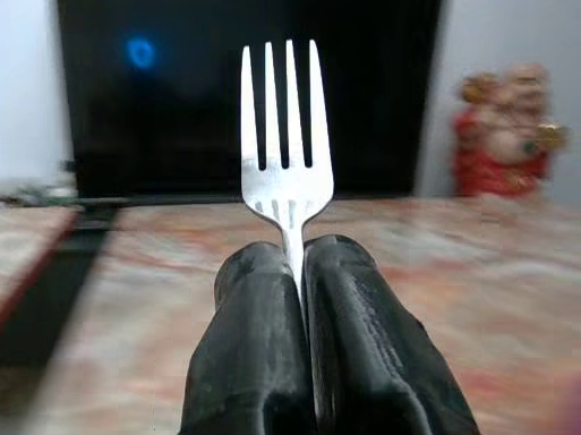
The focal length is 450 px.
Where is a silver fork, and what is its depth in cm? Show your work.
Pixel: (287, 196)
Edge pixels: (241, 172), (331, 171)
Size in pixels = √((331 - 241)² + (172 - 171)²) = 90 px
True size ≈ 2.3 cm
Depth = focal length · true size / size in pixels = 450 · 2.3 / 90 = 11.5 cm
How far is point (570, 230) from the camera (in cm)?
83.3
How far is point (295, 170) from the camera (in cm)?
11.7
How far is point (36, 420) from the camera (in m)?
0.33
